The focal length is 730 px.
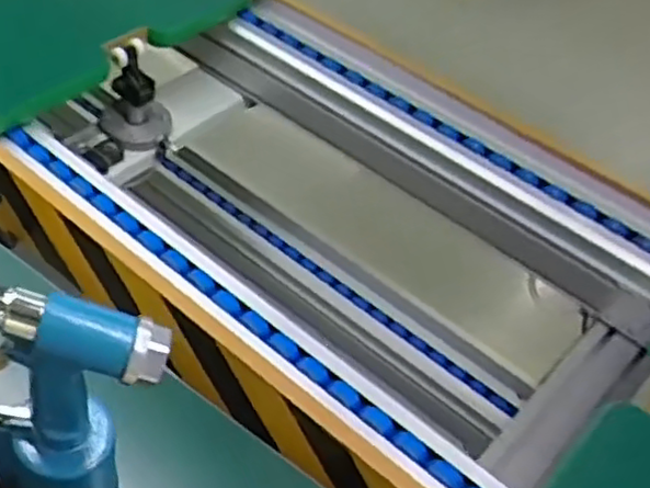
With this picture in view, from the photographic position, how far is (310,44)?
1.28m

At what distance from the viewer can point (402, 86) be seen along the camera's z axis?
1.20 meters

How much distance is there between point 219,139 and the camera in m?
2.04

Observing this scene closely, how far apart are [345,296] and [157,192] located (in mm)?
476

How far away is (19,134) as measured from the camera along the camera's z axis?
904 millimetres

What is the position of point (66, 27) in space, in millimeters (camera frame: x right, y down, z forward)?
(-490, -407, 1371)

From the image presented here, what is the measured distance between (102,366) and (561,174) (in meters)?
0.84

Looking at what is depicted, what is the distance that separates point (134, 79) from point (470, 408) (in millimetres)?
766

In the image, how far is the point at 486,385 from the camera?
4.448ft

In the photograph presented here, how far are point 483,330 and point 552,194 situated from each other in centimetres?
34.4

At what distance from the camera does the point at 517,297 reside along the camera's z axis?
3.974 ft

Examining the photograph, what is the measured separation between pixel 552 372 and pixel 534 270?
0.23 meters

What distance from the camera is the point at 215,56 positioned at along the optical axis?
123.7cm

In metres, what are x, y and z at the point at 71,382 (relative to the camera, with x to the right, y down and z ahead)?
(-0.166, 0.090, 0.455)

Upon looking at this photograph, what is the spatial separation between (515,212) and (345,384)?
1.422 ft

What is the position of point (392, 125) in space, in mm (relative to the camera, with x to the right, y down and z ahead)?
(87, -165, 1138)

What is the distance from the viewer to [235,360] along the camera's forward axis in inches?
27.93

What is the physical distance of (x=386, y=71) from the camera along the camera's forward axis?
1.21 meters
